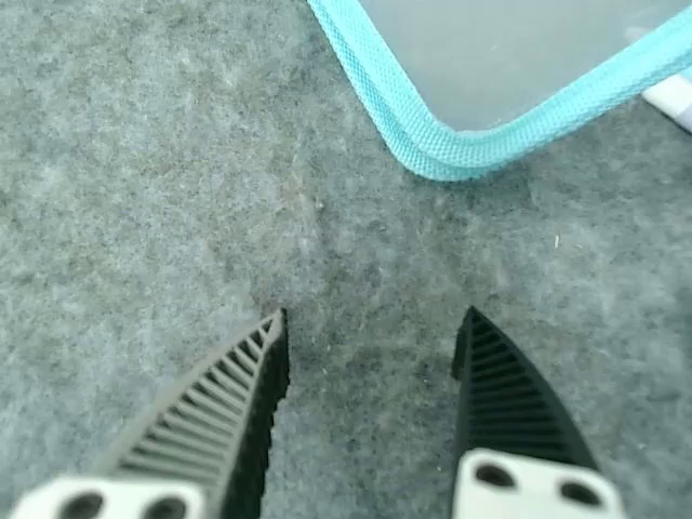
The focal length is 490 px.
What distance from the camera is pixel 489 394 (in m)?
0.10

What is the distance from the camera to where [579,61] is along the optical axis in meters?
0.16

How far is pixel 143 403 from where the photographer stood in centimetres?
14.0

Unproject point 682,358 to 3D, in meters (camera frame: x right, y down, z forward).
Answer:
(0.094, 0.027, 0.136)

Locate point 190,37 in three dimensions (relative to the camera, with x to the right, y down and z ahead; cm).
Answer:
(-5.2, -7.6, 16.5)

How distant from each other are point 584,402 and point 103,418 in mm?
135

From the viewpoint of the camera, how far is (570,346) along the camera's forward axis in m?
0.14

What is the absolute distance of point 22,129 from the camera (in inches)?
6.35

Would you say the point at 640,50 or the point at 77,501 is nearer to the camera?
the point at 77,501

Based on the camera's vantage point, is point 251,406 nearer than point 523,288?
Yes

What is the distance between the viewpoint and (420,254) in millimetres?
145

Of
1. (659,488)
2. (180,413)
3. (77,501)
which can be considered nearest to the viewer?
(77,501)

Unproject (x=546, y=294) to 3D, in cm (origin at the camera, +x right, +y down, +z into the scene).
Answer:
(5.8, 0.9, 14.1)

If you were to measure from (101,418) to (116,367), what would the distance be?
15 mm

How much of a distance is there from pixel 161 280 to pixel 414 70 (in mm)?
103

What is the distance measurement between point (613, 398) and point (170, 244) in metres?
0.14

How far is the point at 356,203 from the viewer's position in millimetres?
149

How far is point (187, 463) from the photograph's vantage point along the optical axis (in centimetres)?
7.9

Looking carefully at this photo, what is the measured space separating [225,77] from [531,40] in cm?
10.0

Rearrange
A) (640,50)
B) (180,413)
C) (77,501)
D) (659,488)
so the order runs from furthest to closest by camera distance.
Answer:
(640,50), (659,488), (180,413), (77,501)

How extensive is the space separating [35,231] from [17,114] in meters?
0.04

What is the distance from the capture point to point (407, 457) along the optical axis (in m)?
0.13

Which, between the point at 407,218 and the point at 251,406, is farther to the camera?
the point at 407,218
